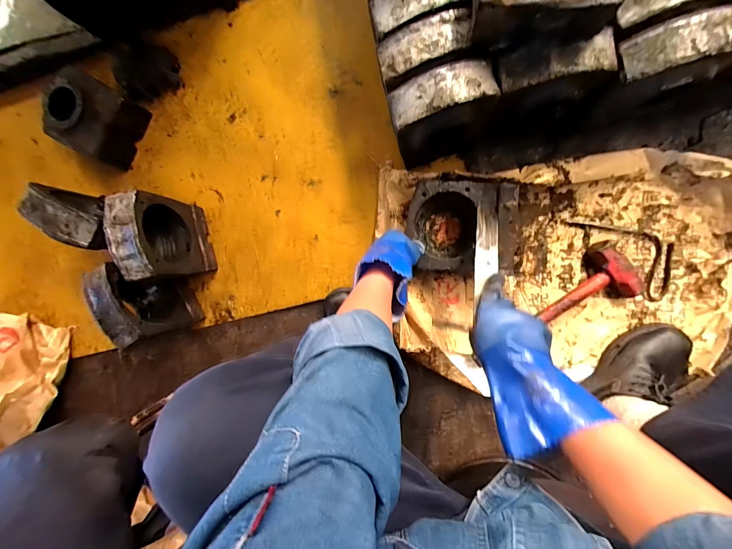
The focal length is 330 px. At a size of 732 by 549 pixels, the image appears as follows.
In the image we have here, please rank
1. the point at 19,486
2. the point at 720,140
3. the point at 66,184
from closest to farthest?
the point at 19,486 → the point at 720,140 → the point at 66,184

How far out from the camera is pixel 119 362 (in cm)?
88.1

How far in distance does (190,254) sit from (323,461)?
0.617 meters

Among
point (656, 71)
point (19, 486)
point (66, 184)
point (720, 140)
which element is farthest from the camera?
point (66, 184)

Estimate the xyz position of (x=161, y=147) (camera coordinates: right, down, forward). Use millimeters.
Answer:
(-456, -283, 726)

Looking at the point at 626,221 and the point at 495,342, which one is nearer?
the point at 495,342

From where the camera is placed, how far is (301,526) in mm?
173

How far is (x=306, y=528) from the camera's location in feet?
0.564

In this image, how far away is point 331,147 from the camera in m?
0.684

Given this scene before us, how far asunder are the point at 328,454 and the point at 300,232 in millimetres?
561

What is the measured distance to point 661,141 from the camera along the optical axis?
1.967 ft

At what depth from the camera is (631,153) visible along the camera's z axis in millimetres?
566

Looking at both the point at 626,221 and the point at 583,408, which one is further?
the point at 626,221

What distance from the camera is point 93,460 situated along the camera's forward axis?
51.0 centimetres

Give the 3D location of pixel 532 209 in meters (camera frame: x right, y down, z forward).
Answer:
(0.321, -0.126, 0.627)

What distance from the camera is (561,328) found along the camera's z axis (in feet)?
2.069

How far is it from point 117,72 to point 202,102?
17.0 centimetres

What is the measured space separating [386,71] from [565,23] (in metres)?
0.236

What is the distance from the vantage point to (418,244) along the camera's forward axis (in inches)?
22.11

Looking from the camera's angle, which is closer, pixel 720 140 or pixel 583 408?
pixel 583 408

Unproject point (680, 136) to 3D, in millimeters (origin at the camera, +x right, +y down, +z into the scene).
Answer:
(572, -250, 590)

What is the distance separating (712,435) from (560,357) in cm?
24.5

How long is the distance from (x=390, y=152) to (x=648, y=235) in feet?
1.670
